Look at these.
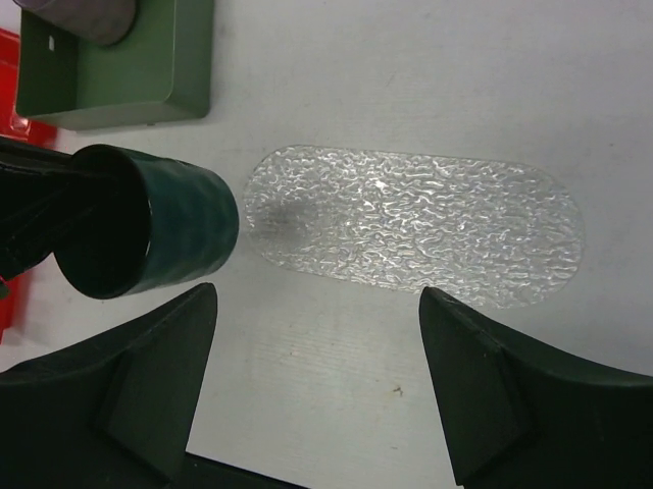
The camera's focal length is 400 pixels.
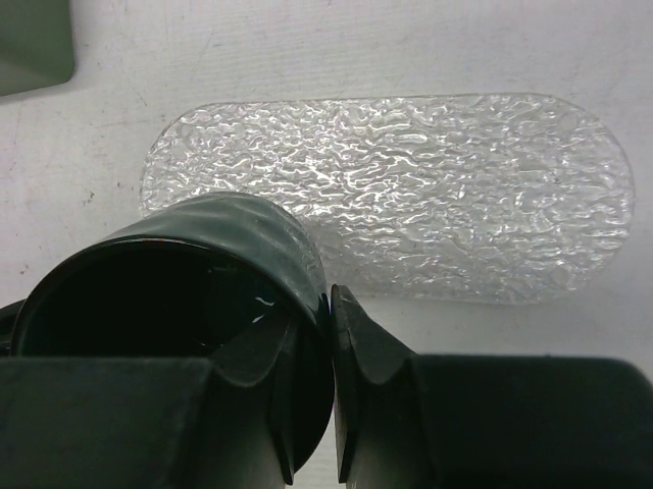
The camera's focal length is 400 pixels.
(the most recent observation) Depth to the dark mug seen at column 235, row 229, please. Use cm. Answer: 11.9 centimeters
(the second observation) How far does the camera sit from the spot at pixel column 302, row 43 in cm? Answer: 24.7 centimeters
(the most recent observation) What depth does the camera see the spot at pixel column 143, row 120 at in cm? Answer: 27.2 centimeters
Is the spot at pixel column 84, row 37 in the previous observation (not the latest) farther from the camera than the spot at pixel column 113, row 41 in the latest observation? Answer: Yes
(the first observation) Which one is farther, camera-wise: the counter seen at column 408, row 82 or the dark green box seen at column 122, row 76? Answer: The dark green box
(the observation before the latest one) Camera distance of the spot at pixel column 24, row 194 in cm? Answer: 21.0 centimeters
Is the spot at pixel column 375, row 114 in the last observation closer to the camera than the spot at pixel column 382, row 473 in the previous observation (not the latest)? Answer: Yes
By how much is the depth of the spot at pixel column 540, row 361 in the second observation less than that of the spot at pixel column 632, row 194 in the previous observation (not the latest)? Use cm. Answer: 25.4 centimeters
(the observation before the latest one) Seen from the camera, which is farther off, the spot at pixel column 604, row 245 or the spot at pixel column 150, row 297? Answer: The spot at pixel column 150, row 297
